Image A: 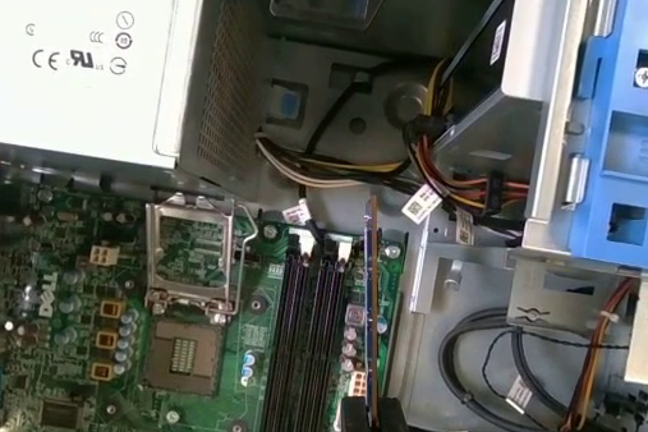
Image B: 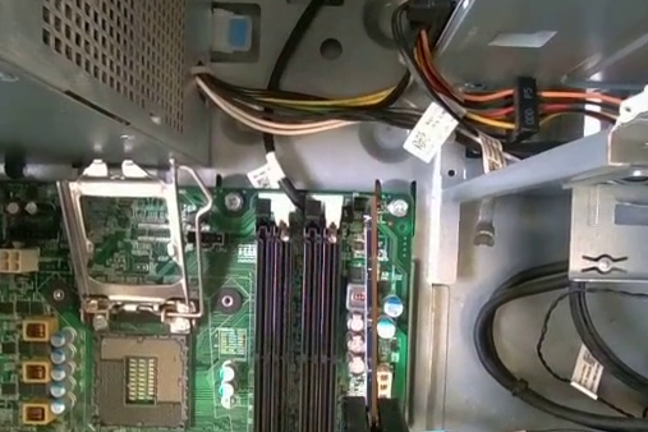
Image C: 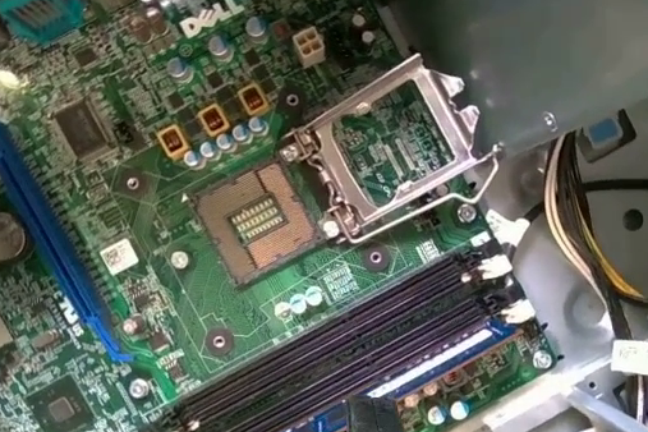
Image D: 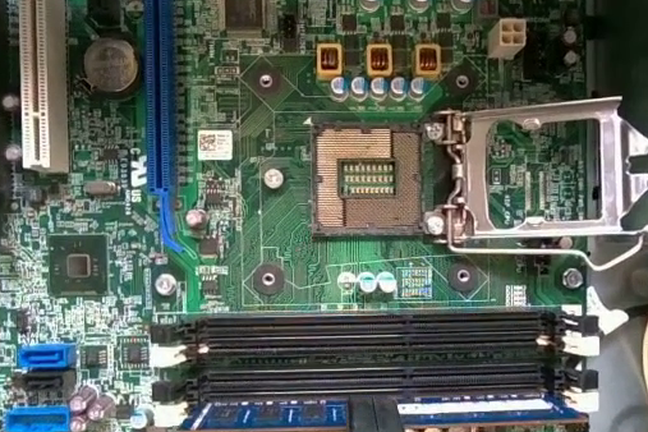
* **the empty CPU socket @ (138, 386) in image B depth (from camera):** 9 inches.
